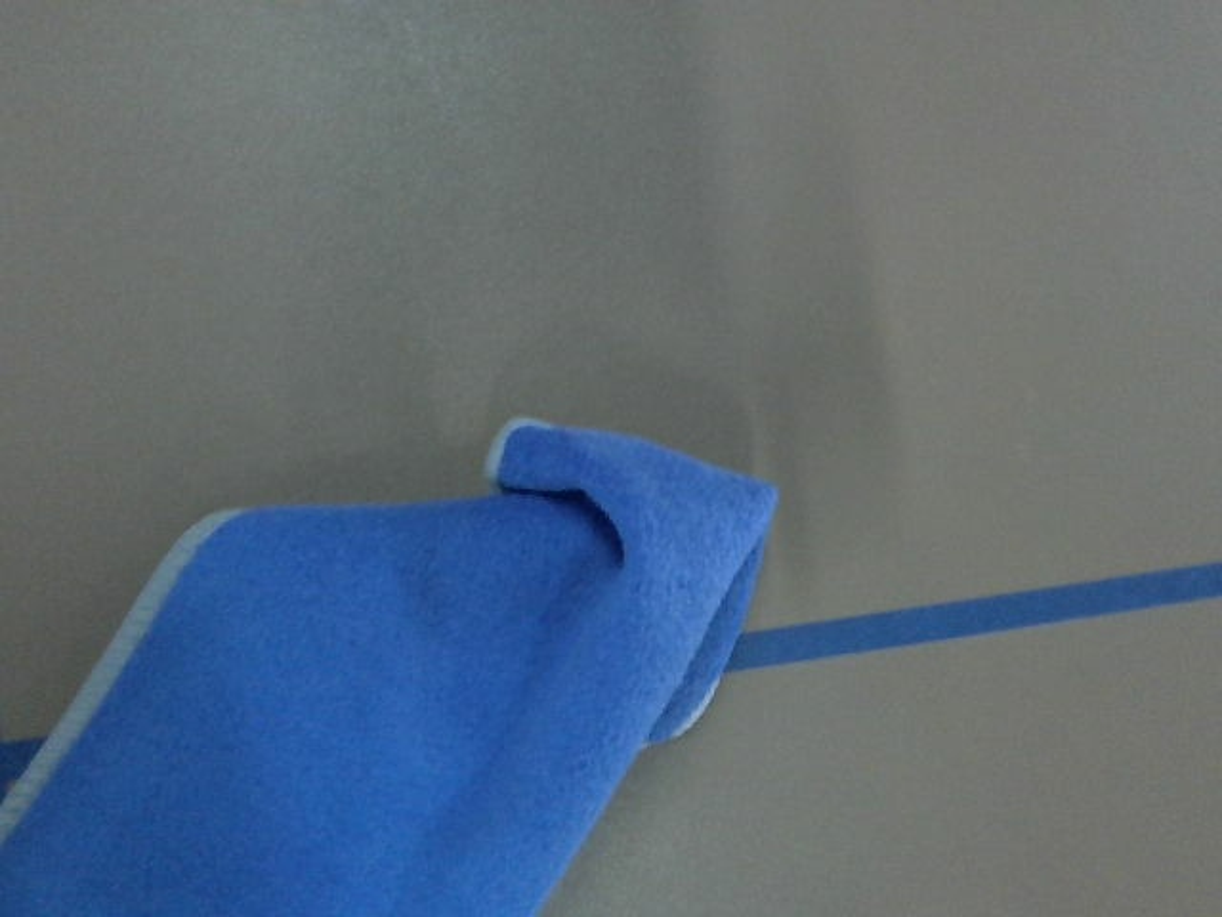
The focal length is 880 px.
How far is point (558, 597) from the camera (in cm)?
20.8
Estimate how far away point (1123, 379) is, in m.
0.252
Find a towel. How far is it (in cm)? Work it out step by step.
Position in the image: (354, 711)
Endpoints: (96, 669), (720, 669)
Size in pixels = 720 - 96 = 624 px
True size ≈ 15.5 cm
Depth = focal length * true size / size in pixels = 880 * 15.5 / 624 = 21.9 cm
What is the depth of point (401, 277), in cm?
22.9
